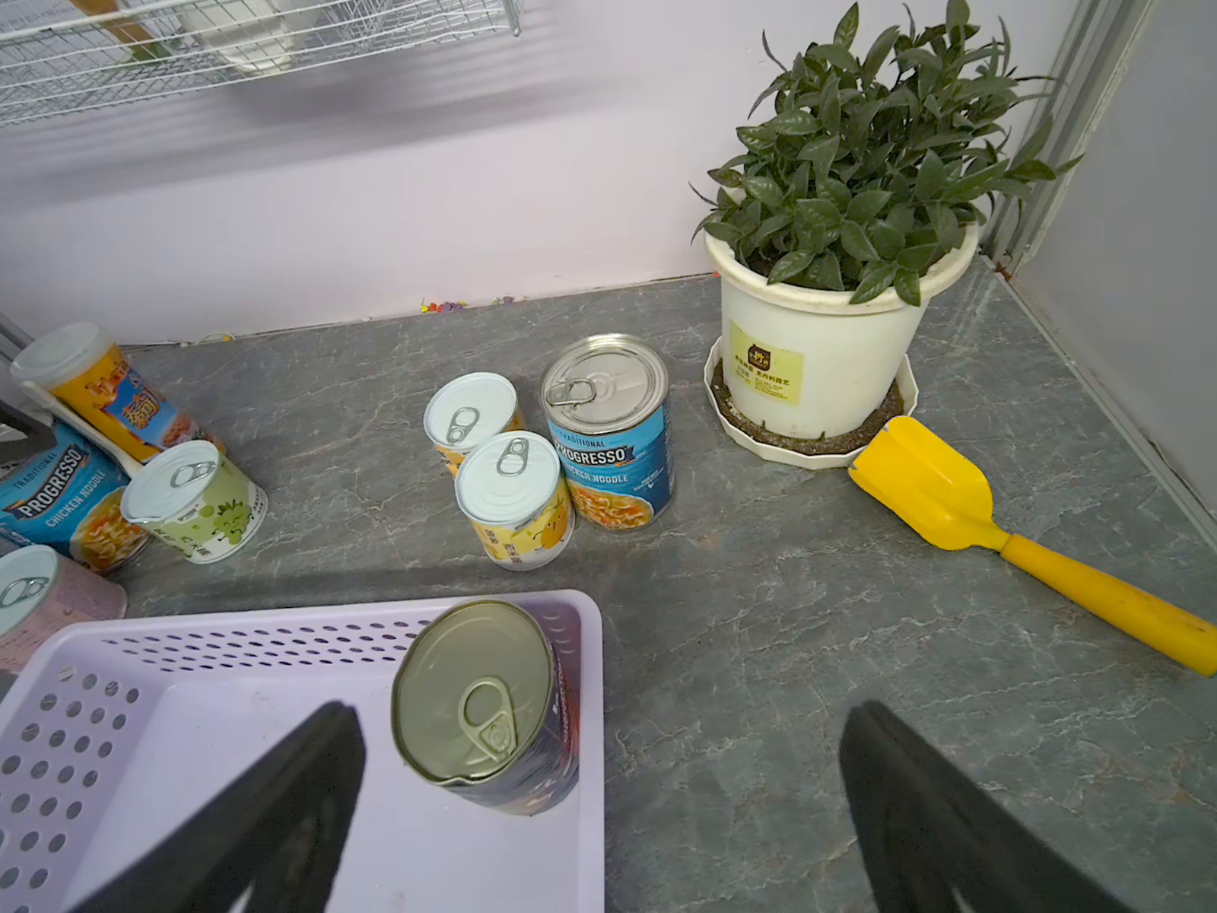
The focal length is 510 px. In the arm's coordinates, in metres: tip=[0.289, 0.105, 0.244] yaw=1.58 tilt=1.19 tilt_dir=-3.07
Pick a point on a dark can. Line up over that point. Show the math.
Dark can: at (483, 698)
Where the gripper would land: (663, 859)
Offset right in the image ≈ -0.069 m
Offset up in the image ≈ 0.045 m
Image right, in the arm's axes = (cos(yaw), sin(yaw)) = (cos(1.58), sin(1.58)) = (-0.009, 1.000)
Image up, in the arm's axes = (-sin(yaw), cos(yaw)) = (-1.000, -0.009)
Move = offset right · image right + offset up · image up = -0.069 · (-0.009, 1.000) + 0.045 · (-1.000, -0.009) = (-0.044, -0.069) m
New position = tip + move = (0.289, 0.105) + (-0.044, -0.069) = (0.245, 0.036) m
Length of the move = √((-0.044)² + (-0.069)²) = 0.082 m
Lined up before the move (within 0.02 m)? 0.082 ≥ 0.02, so no
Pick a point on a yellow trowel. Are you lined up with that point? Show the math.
Yellow trowel: at (909, 470)
Where the gripper would land: (663, 859)
Offset right in the image ≈ 0.191 m
Offset up in the image ≈ 0.204 m
Image right, in the arm's axes = (cos(yaw), sin(yaw)) = (cos(1.58), sin(1.58)) = (-0.009, 1.000)
Image up, in the arm's axes = (-sin(yaw), cos(yaw)) = (-1.000, -0.009)
Move = offset right · image right + offset up · image up = 0.191 · (-0.009, 1.000) + 0.204 · (-1.000, -0.009) = (-0.206, 0.189) m
New position = tip + move = (0.289, 0.105) + (-0.206, 0.189) = (0.083, 0.294) m
Length of the move = √((-0.206)² + 0.189²) = 0.280 m
Lined up (within 0.02 m)? 0.280 ≥ 0.02, so no
